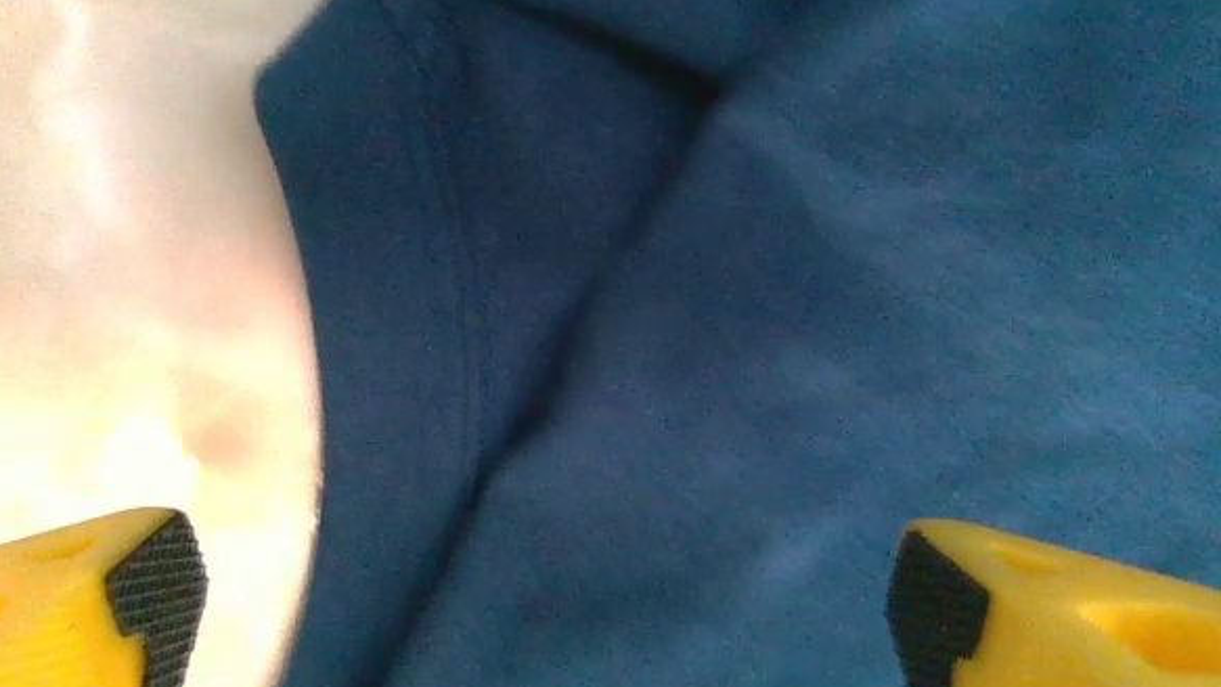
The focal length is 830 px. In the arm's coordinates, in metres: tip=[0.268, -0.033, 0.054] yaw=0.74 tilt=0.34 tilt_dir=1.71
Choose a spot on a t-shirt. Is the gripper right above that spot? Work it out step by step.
T-shirt: pixel (719, 292)
Going straight down, the gripper lands at: (498, 434)
Error right in the picture: about 0.034 m
Error up in the picture: about 0.023 m
Picture right, in the arm's axes = (cos(yaw), sin(yaw)) = (cos(0.74), sin(0.74)) = (0.738, 0.674)
Picture up, in the arm's axes = (-sin(yaw), cos(yaw)) = (-0.674, 0.738)
Move = error right * picture right + error up * picture up = 0.034 * (0.738, 0.674) + 0.023 * (-0.674, 0.738) = (0.010, 0.040) m
Goal = tip + move = (0.268, -0.033) + (0.010, 0.040) = (0.278, 0.007) m
Distance to move = sqrt(0.010^2 + 0.040^2) = 0.041 m
Lined up (within 0.02 m)? 0.041 >= 0.02, so no
